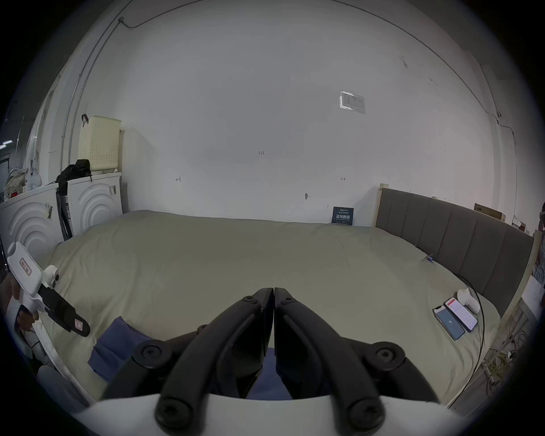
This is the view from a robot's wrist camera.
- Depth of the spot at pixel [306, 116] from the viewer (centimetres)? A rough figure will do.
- Close to 98 centimetres.
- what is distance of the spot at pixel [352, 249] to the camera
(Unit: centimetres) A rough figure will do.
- I'd say 68 centimetres.
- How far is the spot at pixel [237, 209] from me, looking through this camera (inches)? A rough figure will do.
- The camera is 45 inches from the spot at pixel [237, 209].
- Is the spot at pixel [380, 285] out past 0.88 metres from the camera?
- No
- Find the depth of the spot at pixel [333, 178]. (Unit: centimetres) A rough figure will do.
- Depth: 110 centimetres.
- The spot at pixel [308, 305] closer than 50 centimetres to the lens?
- Yes
